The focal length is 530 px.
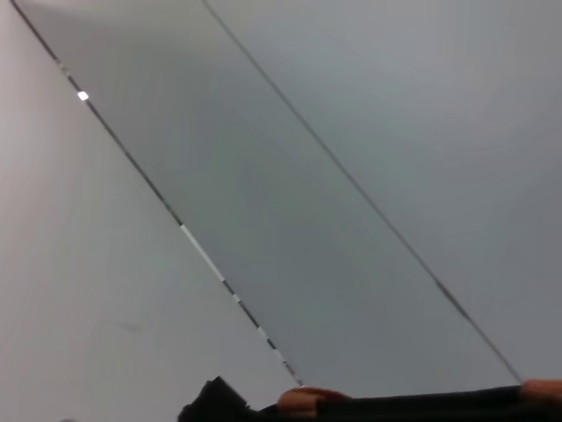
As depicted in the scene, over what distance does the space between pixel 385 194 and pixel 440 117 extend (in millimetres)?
125

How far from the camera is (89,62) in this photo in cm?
90.7

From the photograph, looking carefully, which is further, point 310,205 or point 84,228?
point 84,228

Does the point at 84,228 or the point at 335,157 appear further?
the point at 84,228

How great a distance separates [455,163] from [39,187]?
0.695 meters

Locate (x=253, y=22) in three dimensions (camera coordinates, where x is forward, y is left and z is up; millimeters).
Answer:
(591, 37, 210)

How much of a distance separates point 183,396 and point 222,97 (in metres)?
0.467

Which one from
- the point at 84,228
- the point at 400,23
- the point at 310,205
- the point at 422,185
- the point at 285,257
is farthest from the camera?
the point at 84,228

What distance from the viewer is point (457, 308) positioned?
1.963 feet

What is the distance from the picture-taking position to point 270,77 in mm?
616

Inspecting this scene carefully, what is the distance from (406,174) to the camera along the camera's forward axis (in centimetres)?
54.4

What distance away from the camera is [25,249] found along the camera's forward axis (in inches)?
33.36

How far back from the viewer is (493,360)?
0.592m

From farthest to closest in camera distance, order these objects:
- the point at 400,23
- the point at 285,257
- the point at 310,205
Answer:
the point at 285,257 > the point at 310,205 > the point at 400,23

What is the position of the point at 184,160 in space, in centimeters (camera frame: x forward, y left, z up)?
(84.8, 16.3, 8.3)

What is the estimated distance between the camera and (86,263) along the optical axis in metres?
0.872

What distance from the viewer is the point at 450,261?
0.560m

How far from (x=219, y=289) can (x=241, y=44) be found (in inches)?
18.01

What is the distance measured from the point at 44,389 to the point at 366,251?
1.675 feet

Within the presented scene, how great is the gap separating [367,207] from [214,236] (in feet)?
1.181

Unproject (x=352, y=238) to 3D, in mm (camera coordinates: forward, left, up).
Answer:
(658, -81, -33)

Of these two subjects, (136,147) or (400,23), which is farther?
(136,147)

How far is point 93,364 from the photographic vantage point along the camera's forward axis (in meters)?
0.813
